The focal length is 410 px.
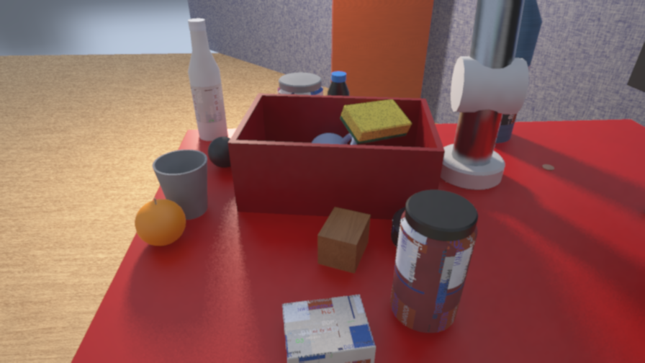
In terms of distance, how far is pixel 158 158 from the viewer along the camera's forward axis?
606 millimetres

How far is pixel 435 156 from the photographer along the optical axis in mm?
561

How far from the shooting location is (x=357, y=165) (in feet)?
1.897

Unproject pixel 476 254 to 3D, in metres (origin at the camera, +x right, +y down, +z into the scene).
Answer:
(0.210, 0.099, 0.558)

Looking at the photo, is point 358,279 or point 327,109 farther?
point 327,109

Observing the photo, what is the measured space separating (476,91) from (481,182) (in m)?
0.156

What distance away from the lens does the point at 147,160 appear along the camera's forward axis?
8.866 ft

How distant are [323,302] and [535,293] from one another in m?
0.264

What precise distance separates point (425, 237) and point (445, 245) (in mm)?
19

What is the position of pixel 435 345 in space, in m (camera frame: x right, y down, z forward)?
(0.120, 0.175, 0.437)

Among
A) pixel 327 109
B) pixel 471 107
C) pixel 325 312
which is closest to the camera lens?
pixel 325 312

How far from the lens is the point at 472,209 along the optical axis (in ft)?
1.308

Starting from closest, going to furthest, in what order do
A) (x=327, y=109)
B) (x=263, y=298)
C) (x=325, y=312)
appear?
(x=325, y=312) < (x=263, y=298) < (x=327, y=109)

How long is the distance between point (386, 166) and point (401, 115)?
0.436 feet

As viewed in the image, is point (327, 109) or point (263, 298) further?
point (327, 109)

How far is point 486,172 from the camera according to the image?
2.220 ft

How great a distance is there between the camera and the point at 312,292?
0.500 m

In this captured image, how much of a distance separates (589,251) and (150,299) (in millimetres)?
580

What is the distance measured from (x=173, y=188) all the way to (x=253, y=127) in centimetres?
17.3

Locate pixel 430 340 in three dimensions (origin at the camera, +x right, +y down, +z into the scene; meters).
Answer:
(0.116, 0.171, 0.443)

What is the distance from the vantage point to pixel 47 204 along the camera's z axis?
2276 mm

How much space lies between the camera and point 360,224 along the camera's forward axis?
1.758 feet

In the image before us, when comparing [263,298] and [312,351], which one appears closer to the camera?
[312,351]
